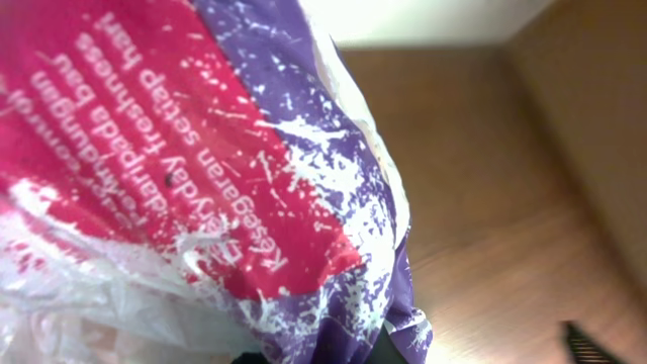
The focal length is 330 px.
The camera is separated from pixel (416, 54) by 70.8 centimetres.
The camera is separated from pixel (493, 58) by 82.5 centimetres.
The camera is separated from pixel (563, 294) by 62.0 centimetres.
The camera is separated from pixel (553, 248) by 65.5 centimetres.
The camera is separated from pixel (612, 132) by 70.9 centimetres.
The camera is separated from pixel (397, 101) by 63.3 centimetres.
